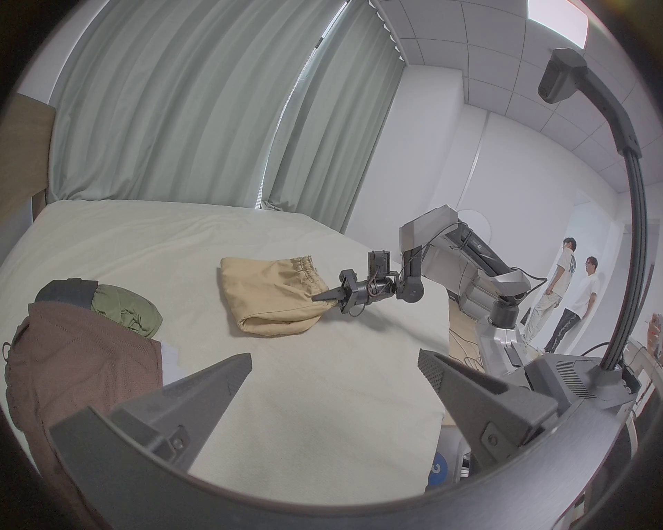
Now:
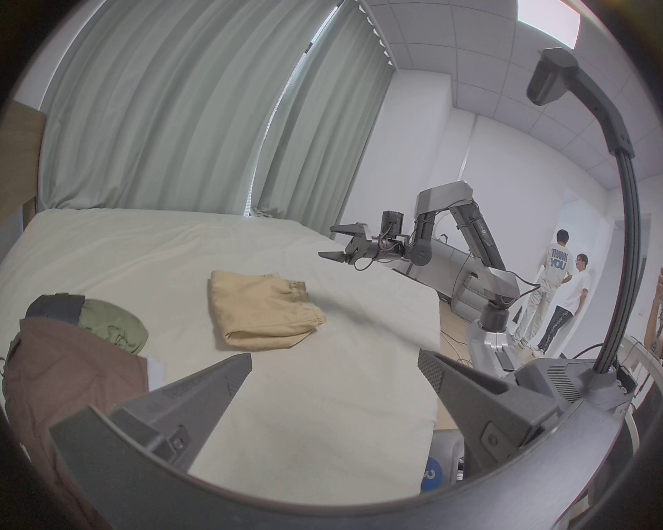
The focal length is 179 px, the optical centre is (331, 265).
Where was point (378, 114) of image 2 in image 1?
[389, 110]
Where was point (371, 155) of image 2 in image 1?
[382, 151]
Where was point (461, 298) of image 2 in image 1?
[470, 296]
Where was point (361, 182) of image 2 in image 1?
[371, 178]
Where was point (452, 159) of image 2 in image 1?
[463, 156]
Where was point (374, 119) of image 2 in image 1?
[385, 115]
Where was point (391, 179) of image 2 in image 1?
[402, 176]
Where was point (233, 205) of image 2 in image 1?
[244, 199]
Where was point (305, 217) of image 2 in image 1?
[315, 212]
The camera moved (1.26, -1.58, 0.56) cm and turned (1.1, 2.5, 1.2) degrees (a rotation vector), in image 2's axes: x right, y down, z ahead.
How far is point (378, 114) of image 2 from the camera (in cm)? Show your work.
Match in image 1: (389, 110)
Lens distortion: too large to triangulate
Estimated depth ≈ 189.7 cm
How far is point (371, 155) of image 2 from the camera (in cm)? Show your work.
Match in image 1: (382, 151)
Lens distortion: too large to triangulate
Estimated depth ≈ 206.9 cm
